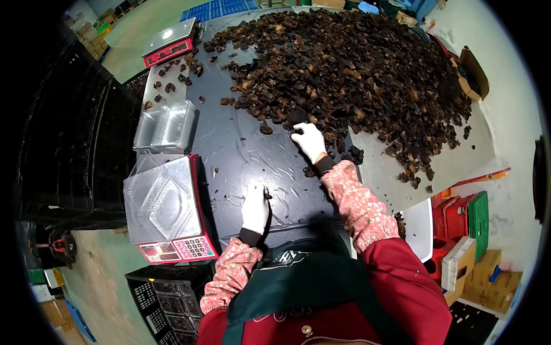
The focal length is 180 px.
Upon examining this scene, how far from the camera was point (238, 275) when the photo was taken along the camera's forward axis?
1.174 feet

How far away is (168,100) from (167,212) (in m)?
0.472

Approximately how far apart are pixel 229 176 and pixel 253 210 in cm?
15.2

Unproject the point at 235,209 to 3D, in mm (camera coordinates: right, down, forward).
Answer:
(-132, 88, 521)

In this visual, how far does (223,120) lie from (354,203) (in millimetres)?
482

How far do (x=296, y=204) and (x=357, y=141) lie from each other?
0.303 meters

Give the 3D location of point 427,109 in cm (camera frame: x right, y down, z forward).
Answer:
(61.1, -29.0, 47.7)

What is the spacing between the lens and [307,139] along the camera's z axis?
0.452 meters

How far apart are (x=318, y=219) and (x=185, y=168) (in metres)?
0.411

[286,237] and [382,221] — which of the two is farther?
[286,237]

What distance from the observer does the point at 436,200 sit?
46.71 inches

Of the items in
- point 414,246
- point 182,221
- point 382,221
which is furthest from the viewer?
point 414,246

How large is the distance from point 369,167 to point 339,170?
235 mm

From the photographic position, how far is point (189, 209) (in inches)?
16.38

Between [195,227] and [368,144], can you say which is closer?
[195,227]

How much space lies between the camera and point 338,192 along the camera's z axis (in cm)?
39.4

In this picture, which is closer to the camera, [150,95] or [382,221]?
[382,221]

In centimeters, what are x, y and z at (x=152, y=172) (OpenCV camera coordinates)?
(-37.7, -2.1, 42.5)

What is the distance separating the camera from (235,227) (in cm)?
51.6

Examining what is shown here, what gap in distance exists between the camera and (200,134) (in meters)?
0.560

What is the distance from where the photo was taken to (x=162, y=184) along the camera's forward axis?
41.8cm

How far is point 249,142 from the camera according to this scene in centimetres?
55.1

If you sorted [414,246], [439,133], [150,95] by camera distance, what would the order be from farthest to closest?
1. [414,246]
2. [150,95]
3. [439,133]
